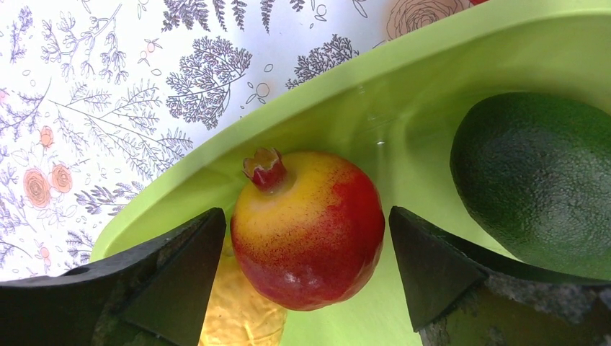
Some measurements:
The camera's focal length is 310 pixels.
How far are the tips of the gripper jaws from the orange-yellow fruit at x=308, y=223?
around 3.1 centimeters
